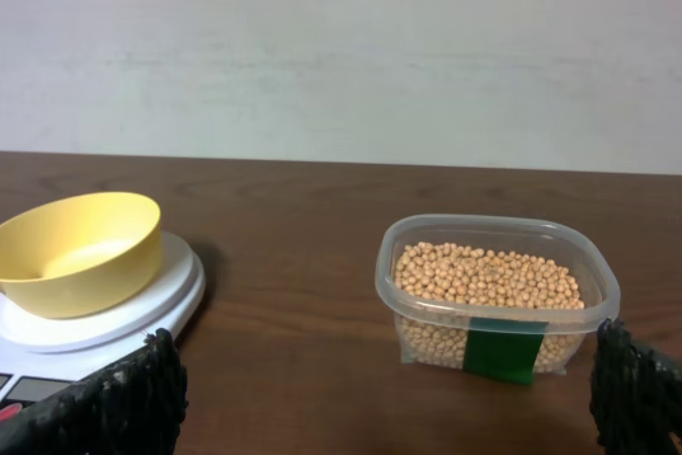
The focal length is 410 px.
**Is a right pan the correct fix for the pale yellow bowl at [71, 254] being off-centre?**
No.

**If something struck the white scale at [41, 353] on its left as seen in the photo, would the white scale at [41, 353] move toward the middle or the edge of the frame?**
The middle.

